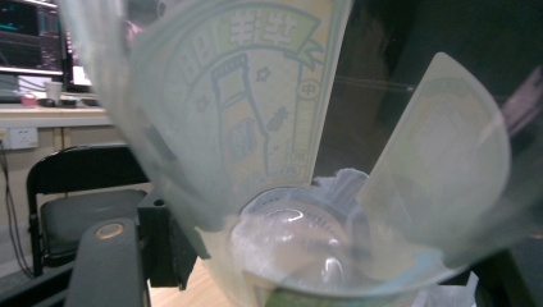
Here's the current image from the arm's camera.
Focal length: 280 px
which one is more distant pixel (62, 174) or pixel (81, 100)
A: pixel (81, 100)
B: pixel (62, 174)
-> A
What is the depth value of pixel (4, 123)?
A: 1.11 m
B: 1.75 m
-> A
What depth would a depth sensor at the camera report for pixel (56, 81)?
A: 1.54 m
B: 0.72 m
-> A
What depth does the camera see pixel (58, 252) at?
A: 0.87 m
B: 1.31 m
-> A
